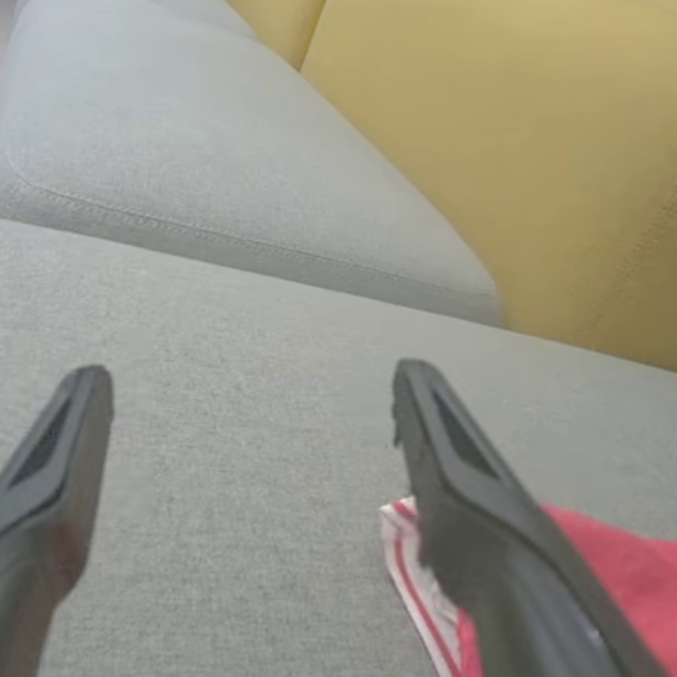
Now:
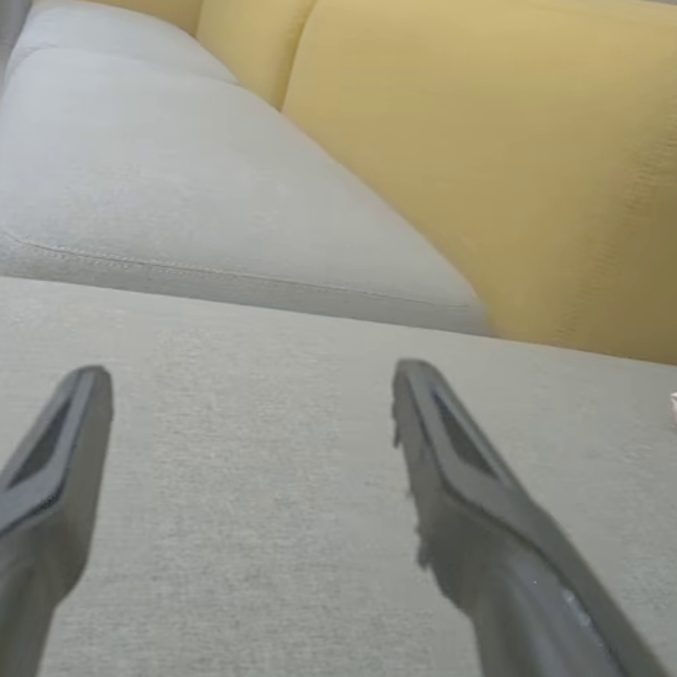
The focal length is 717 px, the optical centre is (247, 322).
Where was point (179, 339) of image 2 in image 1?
[204, 308]
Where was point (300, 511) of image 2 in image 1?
[336, 512]
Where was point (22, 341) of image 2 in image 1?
[38, 296]
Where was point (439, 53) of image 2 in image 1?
[477, 27]
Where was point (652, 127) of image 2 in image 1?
out of view
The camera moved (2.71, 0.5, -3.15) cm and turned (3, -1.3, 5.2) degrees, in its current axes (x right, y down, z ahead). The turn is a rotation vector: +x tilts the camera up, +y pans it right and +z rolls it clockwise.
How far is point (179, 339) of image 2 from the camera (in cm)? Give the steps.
Match in image 1: (204, 308)
Lens distortion: small
With the camera's turn undone = (204, 308) rotated by (-3, 1.3, -5.2) degrees = (221, 349)
Disparity in x = 221 − 179 = 42 px
Pixels from centre = 221 − 247 = -26 px
Depth = (focal length × move right − pixels from centre × move ahead) / disparity = (717 × 2.71 − (-26) × (-3.15)) / 42 = (1943.07 − 81.9) / 42 = 1861.17 / 42 = 44.3 cm
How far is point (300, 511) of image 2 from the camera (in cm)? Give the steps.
Match in image 1: (336, 512)
Lens distortion: small
With the camera's turn undone = (336, 512) rotated by (-3, 1.3, -5.2) degrees = (373, 544)
Disparity in x = 373 − 300 = 73 px
Pixels from centre = 373 − 247 = 126 px
Depth = (focal length × move right − pixels from centre × move ahead) / disparity = (717 × 2.71 − 126 × (-3.15)) / 73 = (1943.07 − (-396.9)) / 73 = 2339.97 / 73 = 32.1 cm
